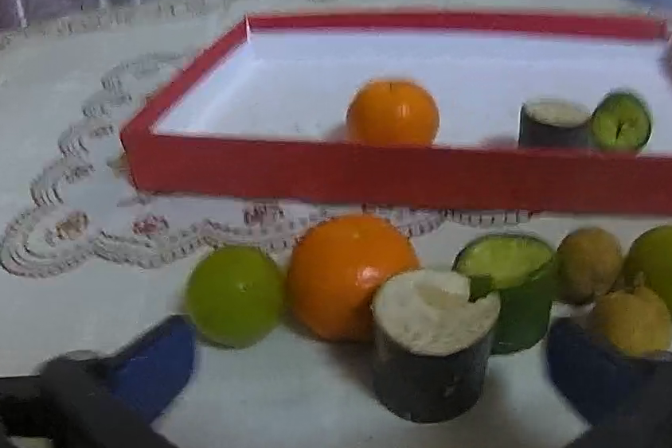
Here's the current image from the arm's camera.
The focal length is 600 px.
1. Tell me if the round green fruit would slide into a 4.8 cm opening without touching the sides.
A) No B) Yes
B) Yes
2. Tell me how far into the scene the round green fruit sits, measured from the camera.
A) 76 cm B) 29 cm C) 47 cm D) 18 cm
D) 18 cm
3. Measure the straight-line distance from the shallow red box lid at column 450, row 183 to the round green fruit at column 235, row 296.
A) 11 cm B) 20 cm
A) 11 cm
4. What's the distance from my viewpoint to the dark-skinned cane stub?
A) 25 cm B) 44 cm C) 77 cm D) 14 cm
A) 25 cm
